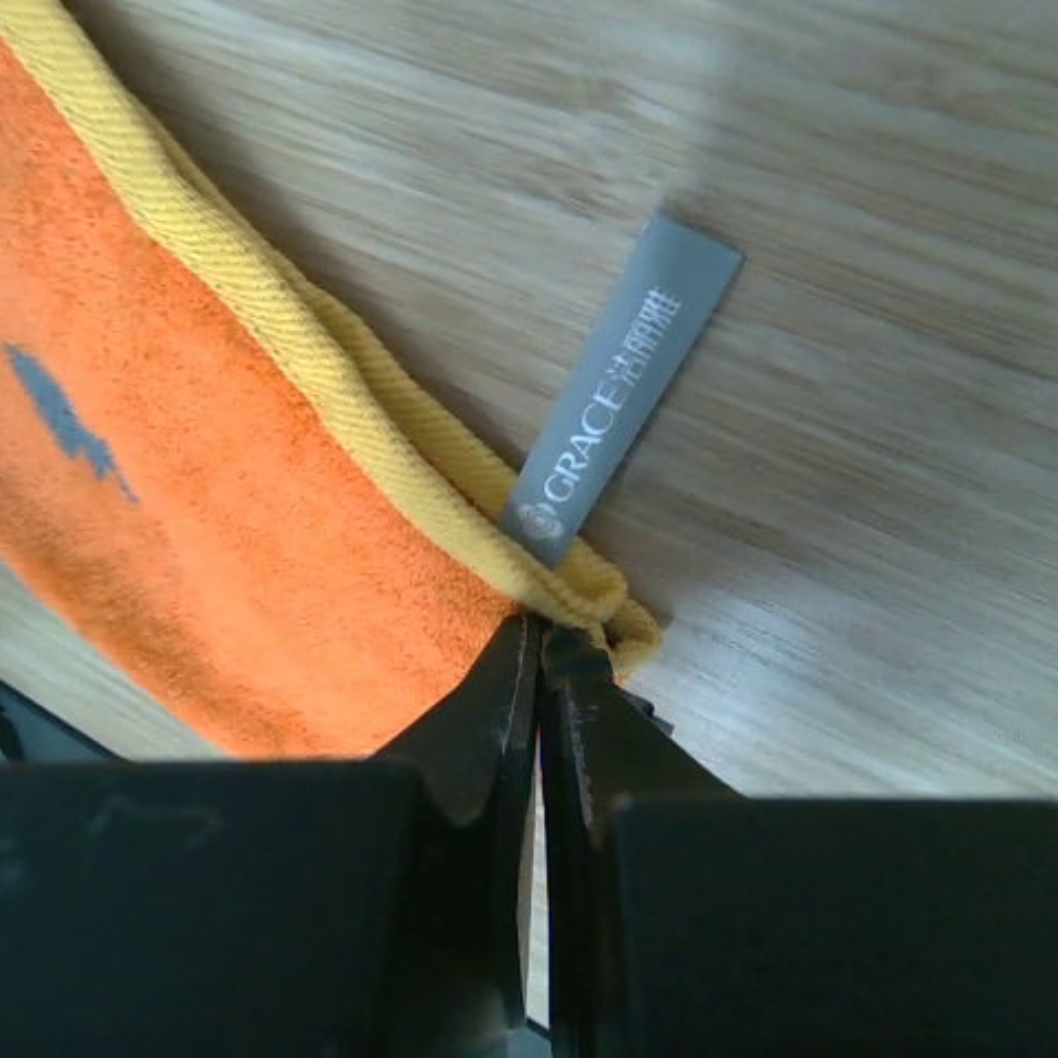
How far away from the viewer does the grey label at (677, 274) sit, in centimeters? 10.4 cm
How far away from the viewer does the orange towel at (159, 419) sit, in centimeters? 15.7 cm
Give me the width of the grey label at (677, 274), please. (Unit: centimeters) 1.2 cm
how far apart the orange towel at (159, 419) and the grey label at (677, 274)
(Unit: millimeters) 102 mm
